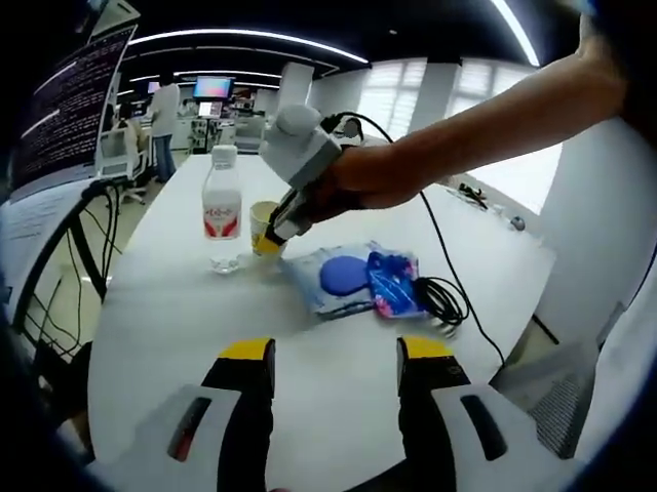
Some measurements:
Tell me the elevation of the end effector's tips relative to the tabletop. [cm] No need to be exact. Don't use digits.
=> twelve centimetres
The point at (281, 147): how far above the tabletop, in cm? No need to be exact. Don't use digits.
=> nineteen centimetres
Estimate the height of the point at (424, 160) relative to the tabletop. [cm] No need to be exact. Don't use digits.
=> twenty-two centimetres
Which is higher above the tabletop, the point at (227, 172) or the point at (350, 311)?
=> the point at (227, 172)
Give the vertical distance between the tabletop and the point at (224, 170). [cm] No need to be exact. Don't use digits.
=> fifteen centimetres
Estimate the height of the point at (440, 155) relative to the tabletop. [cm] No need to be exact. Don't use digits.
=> twenty-three centimetres
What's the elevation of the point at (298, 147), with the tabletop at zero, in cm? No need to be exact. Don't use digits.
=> nineteen centimetres
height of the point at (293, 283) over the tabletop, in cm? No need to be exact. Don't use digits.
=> zero centimetres
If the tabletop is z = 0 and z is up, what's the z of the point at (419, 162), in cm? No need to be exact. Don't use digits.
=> twenty-one centimetres
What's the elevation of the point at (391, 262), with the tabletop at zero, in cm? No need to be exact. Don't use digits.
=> three centimetres
